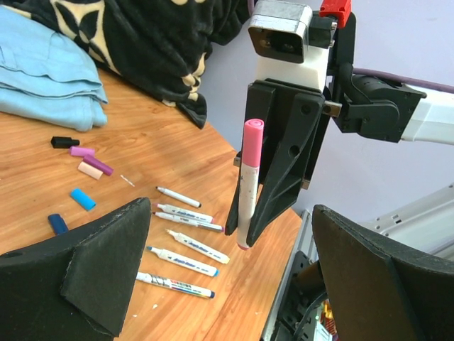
left or right the pink cap near (252,135) = right
the white marker near (181,238) distance (gripper tips) (inches) = 10.7
the blue cloth near (51,84) left-right relation to gripper = left
the pink cap near (252,135) depth value (inches) = 6.8
